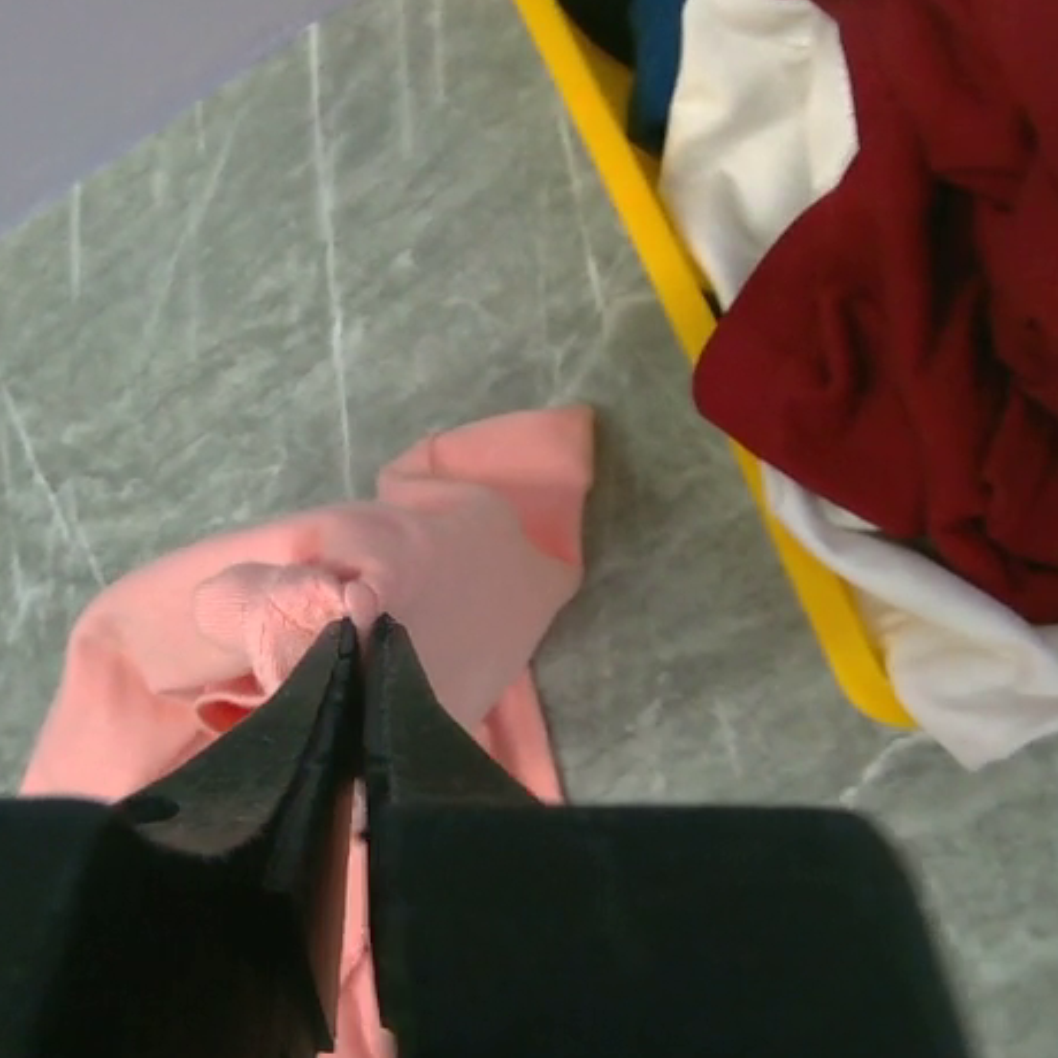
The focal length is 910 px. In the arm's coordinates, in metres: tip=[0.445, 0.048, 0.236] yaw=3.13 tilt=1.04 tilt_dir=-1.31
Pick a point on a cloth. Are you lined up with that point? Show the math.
Cloth: pixel (909, 359)
Going straight down, the gripper lands at: (621, 636)
Gap right in the picture ≈ 0.093 m
Gap up in the picture ≈ 0.073 m
Picture right, in the arm's axes = (cos(yaw), sin(yaw)) = (cos(3.13), sin(3.13)) = (-1.000, 0.012)
Picture up, in the arm's axes = (-sin(yaw), cos(yaw)) = (-0.012, -1.000)
Move = gap right × picture right + gap up × picture up = 0.093 × (-1.000, 0.012) + 0.073 × (-0.012, -1.000) = (-0.094, -0.072) m
New position = tip + move = (0.445, 0.048) + (-0.094, -0.072) = (0.351, -0.024) m
Distance to move = √((-0.094)² + (-0.072)²) = 0.118 m
Lined up (within 0.02 m)? 0.118 ≥ 0.02, so no
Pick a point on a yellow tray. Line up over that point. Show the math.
Yellow tray: pixel (592, 83)
Going straight down, the gripper lands at: (621, 636)
Gap right in the picture ≈ 0.007 m (measured in the arm's xy plane; from this camera angle, the point appears left of the landing spot)
Gap up in the picture ≈ 0.187 m
Picture right, in the arm's axes = (cos(yaw), sin(yaw)) = (cos(3.13), sin(3.13)) = (-1.000, 0.012)
Picture up, in the arm's axes = (-sin(yaw), cos(yaw)) = (-0.012, -1.000)
Move = gap right × picture right + gap up × picture up = 0.007 × (-1.000, 0.012) + 0.187 × (-0.012, -1.000) = (-0.009, -0.187) m
New position = tip + move = (0.445, 0.048) + (-0.009, -0.187) = (0.436, -0.139) m
Distance to move = √((-0.009)² + (-0.187)²) = 0.187 m
Lined up before moving (within 0.02 m)? 0.187 ≥ 0.02, so no
